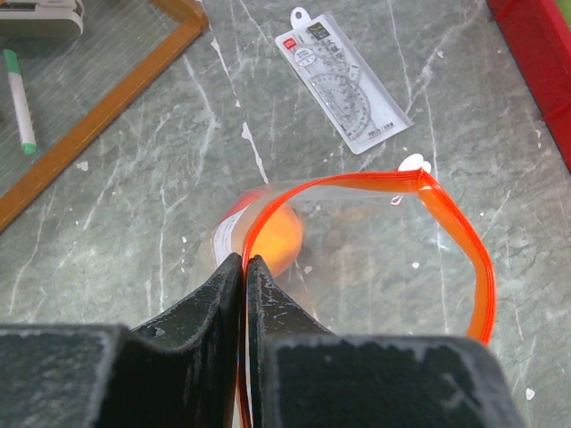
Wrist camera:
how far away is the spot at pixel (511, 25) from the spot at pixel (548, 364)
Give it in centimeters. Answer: 38.5 cm.
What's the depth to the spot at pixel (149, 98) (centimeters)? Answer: 42.3 cm.
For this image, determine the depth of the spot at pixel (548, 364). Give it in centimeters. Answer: 39.4 cm.
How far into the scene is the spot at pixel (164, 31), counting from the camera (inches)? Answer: 17.6 in.
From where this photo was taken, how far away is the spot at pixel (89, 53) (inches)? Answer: 16.9 in.
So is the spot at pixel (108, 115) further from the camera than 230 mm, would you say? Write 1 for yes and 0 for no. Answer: 1
